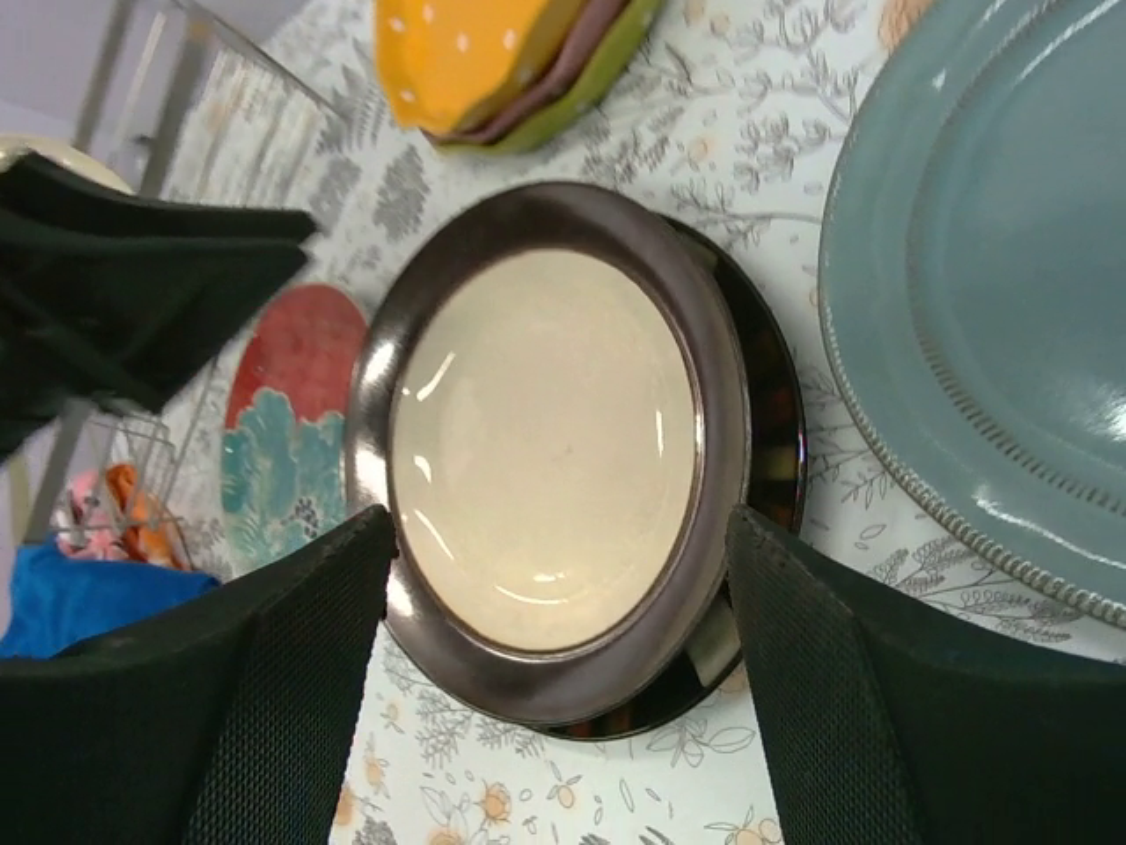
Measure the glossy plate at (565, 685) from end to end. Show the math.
True size ~ 22.1 cm
Edges: (547, 183), (547, 724)
Size in pixels = 724 - 183 = 541 px
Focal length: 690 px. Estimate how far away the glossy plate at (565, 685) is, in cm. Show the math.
Distance = focal length * true size / size in pixels = 690 * 22.1 / 541 = 28.2 cm
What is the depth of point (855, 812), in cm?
8.3
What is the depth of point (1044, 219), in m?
0.199
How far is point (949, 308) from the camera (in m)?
0.213
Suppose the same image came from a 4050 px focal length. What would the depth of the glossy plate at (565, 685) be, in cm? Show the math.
Distance = focal length * true size / size in pixels = 4050 * 22.1 / 541 = 165.4 cm
